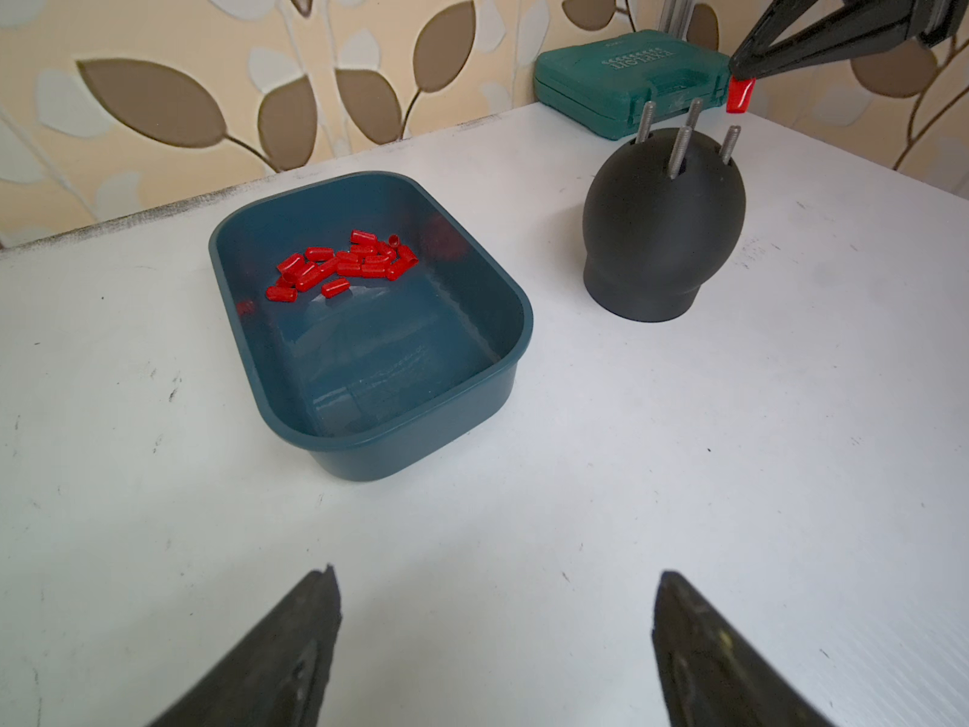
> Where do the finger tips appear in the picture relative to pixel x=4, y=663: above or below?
above
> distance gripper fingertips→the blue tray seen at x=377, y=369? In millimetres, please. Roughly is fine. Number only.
231
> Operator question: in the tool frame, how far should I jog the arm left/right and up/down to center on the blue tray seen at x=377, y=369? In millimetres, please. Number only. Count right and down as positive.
-89, 54
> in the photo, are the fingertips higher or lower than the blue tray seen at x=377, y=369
lower
